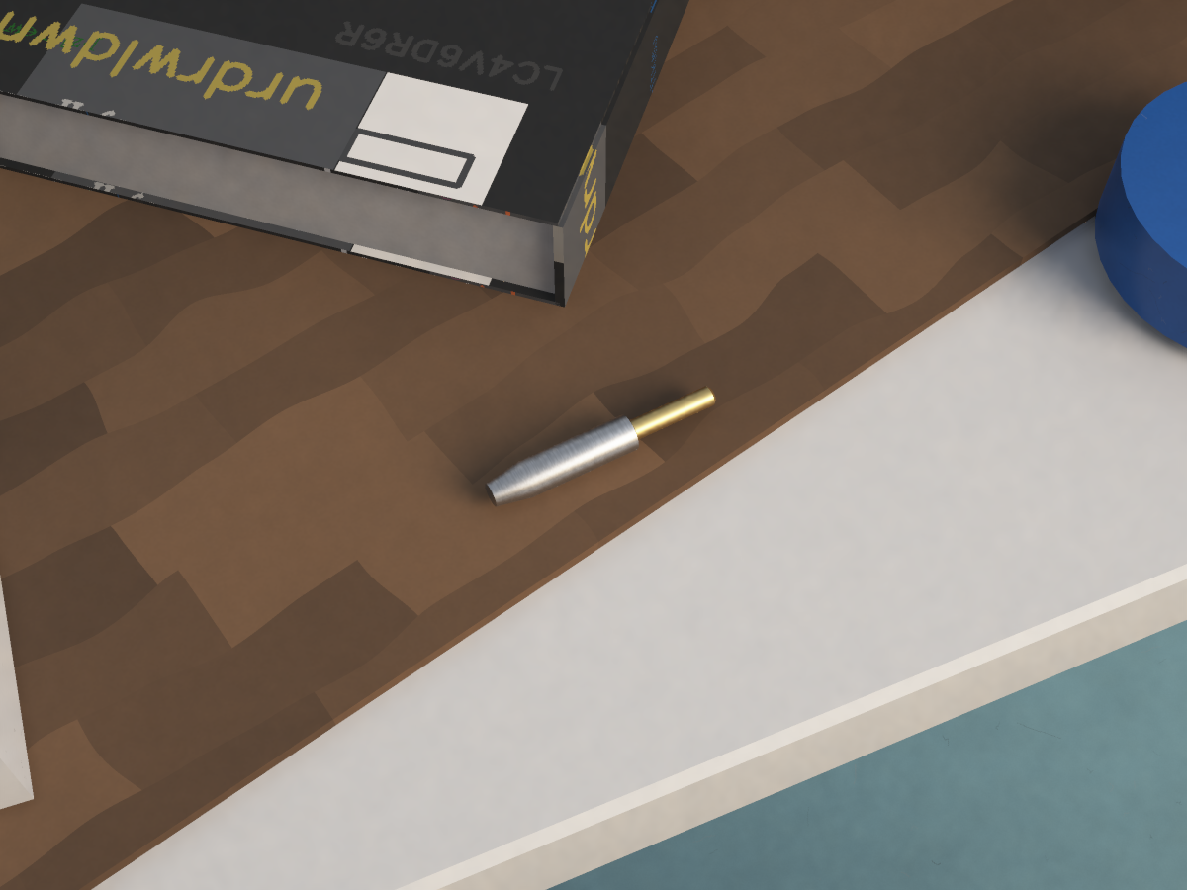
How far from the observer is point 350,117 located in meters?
0.309

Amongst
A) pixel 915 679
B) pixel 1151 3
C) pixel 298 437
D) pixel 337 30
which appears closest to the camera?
pixel 915 679

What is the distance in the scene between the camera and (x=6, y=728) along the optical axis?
0.253m

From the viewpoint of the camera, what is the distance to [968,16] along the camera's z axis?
0.362 meters

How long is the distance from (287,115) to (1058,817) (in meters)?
0.742

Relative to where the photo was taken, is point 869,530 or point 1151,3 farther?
point 1151,3

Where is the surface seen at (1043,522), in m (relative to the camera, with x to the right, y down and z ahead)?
(0.083, 0.014, 0.291)

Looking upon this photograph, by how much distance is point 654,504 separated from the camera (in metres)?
0.290

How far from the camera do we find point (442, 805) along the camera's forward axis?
261 millimetres

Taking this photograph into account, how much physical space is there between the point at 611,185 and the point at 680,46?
4.7 centimetres

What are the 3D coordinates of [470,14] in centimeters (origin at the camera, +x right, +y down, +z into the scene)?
(-2.6, -8.9, 32.5)

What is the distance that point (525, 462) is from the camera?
0.287m

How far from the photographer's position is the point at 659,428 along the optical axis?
0.295m

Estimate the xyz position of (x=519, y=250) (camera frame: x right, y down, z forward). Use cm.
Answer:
(-1.4, -3.8, 30.8)

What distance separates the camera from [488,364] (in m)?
0.307

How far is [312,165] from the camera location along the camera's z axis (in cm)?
30.3

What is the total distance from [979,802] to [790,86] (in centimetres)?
66.1

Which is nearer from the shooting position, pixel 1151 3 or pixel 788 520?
pixel 788 520

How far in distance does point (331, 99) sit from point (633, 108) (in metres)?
0.064

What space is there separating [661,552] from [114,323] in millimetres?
119

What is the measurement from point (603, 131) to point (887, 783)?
688mm

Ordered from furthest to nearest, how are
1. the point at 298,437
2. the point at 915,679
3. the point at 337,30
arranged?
1. the point at 337,30
2. the point at 298,437
3. the point at 915,679

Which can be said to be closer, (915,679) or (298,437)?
(915,679)
